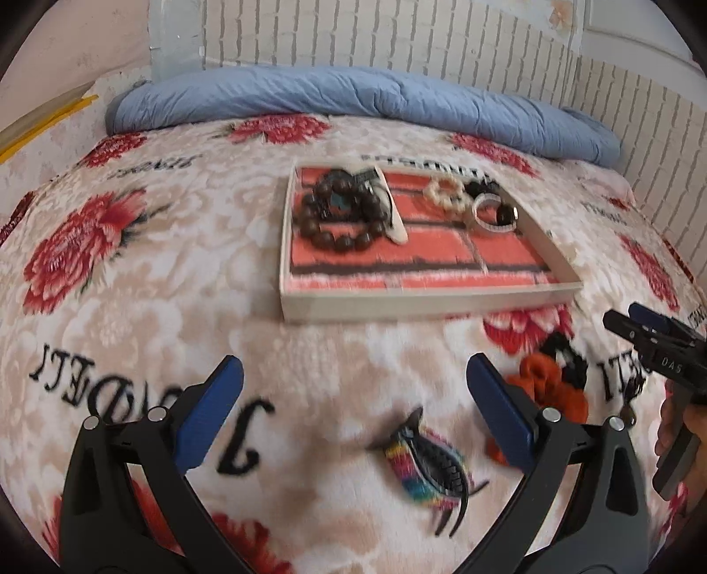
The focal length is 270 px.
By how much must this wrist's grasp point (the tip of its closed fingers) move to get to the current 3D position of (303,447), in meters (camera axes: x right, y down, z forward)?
(-0.031, 0.069, 0.015)

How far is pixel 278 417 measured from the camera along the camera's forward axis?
15.7 cm

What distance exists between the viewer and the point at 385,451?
0.14 metres

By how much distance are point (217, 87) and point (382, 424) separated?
0.89 m

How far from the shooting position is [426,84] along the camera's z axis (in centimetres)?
69.8

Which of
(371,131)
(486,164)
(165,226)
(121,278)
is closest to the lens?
(121,278)

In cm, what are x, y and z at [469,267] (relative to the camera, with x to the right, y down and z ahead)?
(12.4, -1.5, 27.5)

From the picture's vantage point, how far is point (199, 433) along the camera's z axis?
0.216 ft

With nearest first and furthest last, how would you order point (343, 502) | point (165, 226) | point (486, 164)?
point (343, 502), point (165, 226), point (486, 164)

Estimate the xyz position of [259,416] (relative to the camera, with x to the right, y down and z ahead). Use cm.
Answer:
(-6.1, 8.8, 15.5)

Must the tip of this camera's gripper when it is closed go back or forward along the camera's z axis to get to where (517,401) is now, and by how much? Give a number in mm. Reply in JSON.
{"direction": "back", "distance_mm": 59}

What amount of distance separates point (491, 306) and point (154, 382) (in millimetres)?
285

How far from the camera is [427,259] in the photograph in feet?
0.90

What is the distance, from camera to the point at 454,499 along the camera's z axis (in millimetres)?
113

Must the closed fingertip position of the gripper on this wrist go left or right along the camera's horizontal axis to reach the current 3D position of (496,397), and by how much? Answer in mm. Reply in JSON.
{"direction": "right", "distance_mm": 50}

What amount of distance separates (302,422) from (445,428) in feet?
0.32

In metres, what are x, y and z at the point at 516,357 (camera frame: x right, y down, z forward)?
(0.144, 0.068, 0.204)

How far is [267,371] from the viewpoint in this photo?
7.01 inches

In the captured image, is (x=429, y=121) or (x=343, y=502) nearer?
(x=343, y=502)

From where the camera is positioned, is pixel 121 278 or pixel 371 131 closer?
pixel 121 278

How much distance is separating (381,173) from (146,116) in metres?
0.84

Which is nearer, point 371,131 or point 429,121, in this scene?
point 371,131

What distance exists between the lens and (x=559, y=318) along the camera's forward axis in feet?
0.80

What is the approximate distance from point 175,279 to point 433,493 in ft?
0.88

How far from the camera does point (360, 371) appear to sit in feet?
0.62

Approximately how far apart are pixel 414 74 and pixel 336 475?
1.06 metres

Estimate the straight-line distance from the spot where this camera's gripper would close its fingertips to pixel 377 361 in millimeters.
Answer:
71
